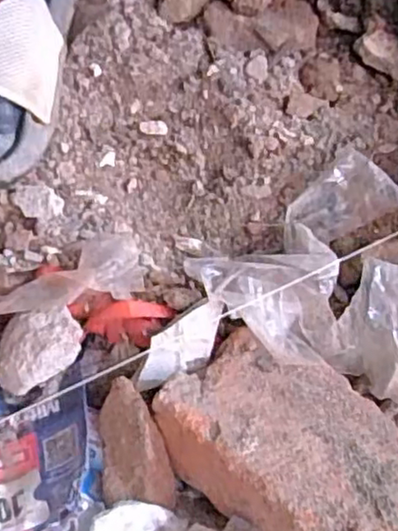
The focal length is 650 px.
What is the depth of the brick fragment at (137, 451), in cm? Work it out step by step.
Endpoints: (128, 379), (137, 500)
Actual size ≈ 5.6 cm
Size in pixels = √((137 − 128)² + (500 − 379)²) = 121 px
Depth = focal length × actual size ÷ size in pixels = 650 × 5.6 ÷ 121 = 30.1 cm
